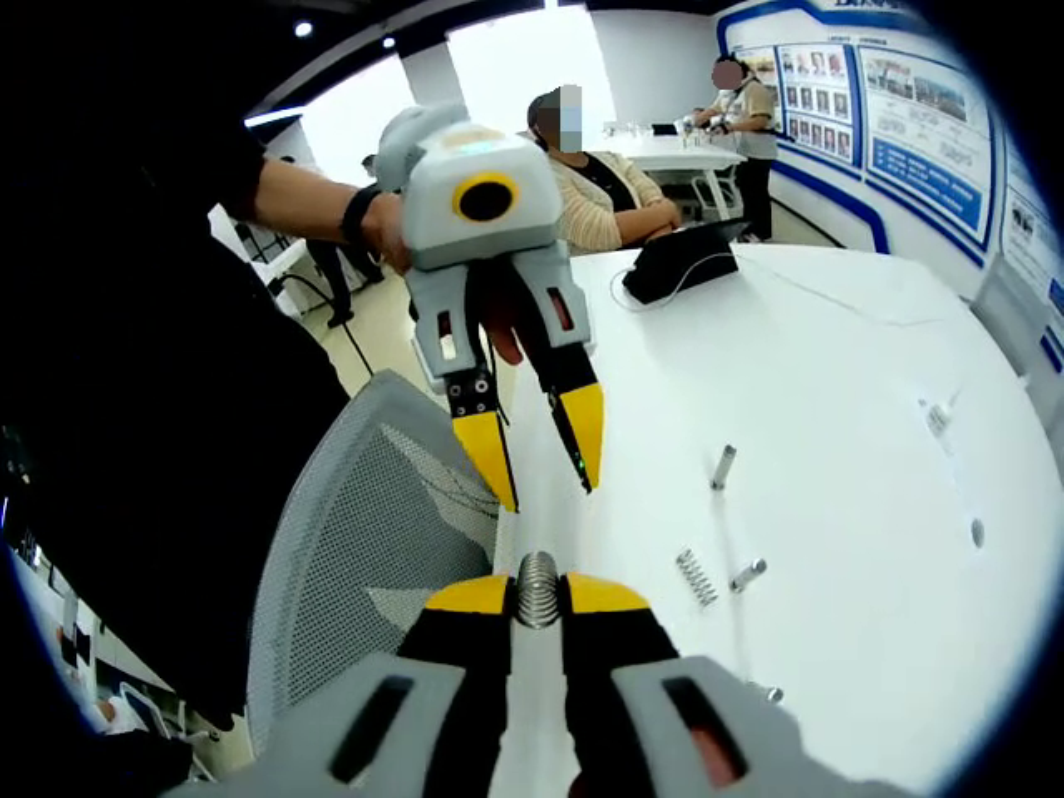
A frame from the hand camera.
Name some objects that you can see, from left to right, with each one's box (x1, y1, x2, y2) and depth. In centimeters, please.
gray mesh chair: [248, 371, 499, 755]; 28.3 cm
black tablet: [622, 219, 750, 304]; 48.6 cm
small metal cylinder: [712, 444, 736, 490]; 28.9 cm
small metal cylinder: [730, 559, 768, 594]; 19.3 cm

